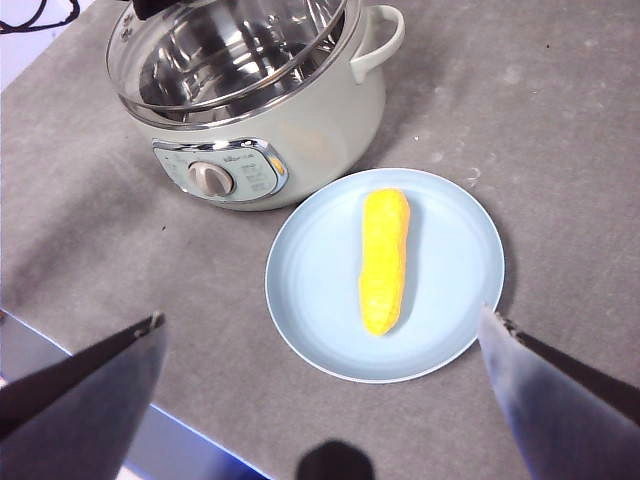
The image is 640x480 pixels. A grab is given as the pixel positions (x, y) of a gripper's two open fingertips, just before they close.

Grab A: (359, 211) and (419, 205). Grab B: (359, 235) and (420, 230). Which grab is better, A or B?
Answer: B

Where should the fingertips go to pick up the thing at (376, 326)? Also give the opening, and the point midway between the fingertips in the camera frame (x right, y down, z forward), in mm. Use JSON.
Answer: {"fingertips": [[355, 267], [420, 265]], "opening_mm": 56, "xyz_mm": [51, 24, 392]}

